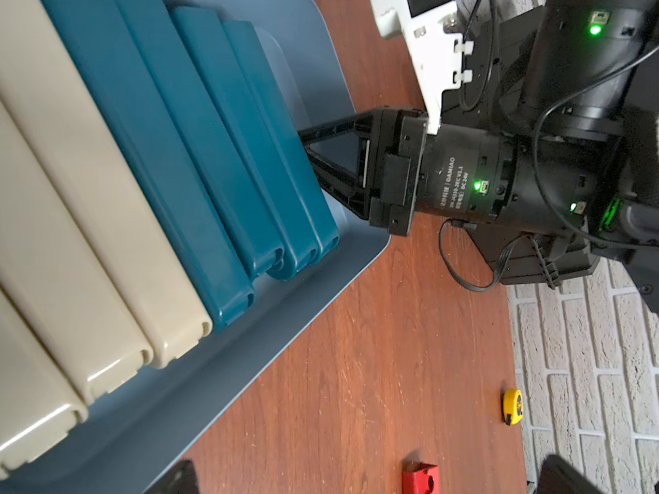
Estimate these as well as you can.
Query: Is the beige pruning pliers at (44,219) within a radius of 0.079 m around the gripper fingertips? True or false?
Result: false
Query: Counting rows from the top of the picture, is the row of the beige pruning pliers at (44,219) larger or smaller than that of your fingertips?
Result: smaller
